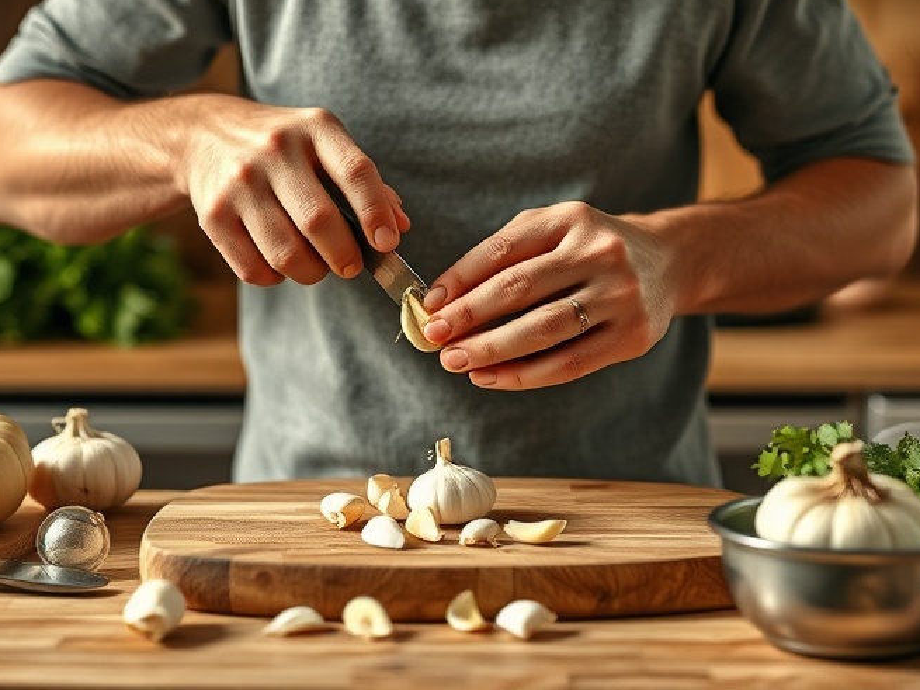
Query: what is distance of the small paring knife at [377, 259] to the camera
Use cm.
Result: 124.3
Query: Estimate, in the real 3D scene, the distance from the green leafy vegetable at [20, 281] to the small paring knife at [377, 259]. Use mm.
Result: 975
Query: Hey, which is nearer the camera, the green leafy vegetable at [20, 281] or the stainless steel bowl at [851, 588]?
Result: stainless steel bowl
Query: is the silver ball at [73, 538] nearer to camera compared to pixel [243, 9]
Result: yes
